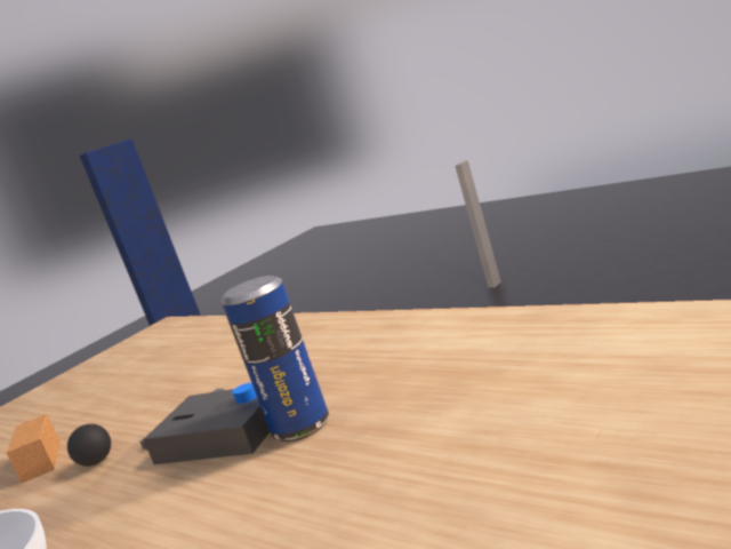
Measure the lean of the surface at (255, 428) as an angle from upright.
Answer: 0°
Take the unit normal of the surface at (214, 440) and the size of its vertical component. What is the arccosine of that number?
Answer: 90°
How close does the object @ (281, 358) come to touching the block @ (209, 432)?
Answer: 0.005 metres
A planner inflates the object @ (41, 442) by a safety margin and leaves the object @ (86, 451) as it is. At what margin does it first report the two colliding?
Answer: 0.032 metres
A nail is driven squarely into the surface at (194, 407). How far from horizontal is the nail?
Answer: 90°
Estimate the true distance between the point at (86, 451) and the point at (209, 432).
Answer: 0.139 metres
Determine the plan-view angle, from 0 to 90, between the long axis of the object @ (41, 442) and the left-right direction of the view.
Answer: 70°
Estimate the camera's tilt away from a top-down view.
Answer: 75°
